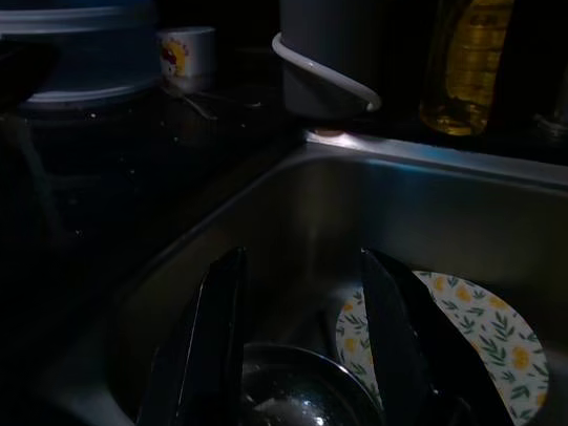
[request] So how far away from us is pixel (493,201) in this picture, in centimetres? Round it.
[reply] about 42 centimetres
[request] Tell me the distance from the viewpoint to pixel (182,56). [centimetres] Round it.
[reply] about 58 centimetres
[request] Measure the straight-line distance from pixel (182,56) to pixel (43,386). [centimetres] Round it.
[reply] about 50 centimetres
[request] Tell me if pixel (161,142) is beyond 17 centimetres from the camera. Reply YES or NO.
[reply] YES
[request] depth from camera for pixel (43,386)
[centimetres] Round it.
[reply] about 18 centimetres
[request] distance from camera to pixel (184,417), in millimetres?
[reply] about 62 millimetres
